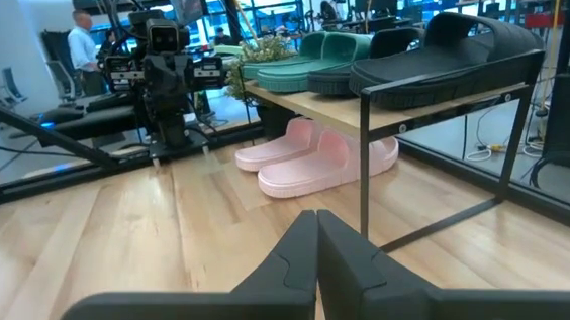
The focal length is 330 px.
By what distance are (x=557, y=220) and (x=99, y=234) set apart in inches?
22.39

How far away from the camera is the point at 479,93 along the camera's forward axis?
309 millimetres

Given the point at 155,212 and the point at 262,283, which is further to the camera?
the point at 155,212

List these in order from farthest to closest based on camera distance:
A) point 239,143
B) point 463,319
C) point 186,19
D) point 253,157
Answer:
point 186,19 > point 239,143 > point 253,157 > point 463,319

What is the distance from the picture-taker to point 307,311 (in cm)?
3.5

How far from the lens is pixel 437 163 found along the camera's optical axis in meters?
0.49

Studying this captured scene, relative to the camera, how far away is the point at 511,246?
31.7 centimetres

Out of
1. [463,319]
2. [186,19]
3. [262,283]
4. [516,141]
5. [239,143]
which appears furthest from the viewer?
[186,19]

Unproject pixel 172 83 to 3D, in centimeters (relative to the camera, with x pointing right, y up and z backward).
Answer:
(-17.1, 11.6, -49.9)

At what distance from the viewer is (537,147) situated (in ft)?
7.20

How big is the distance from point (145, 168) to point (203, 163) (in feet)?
0.44

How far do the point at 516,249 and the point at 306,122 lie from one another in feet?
1.25

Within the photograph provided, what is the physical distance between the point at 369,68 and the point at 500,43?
122 mm

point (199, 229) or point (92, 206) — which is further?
point (92, 206)

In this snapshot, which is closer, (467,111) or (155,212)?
(467,111)

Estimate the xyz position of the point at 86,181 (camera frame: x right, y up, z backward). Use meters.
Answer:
(-0.412, -0.044, -0.676)

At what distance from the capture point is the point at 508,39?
0.30m

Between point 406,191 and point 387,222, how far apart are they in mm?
81

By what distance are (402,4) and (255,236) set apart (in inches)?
198.41

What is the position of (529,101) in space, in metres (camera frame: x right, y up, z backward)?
(0.254, 0.061, -0.337)

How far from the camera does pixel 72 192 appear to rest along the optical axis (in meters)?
0.64

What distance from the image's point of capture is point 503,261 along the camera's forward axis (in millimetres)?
301

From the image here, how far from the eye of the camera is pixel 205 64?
575 mm
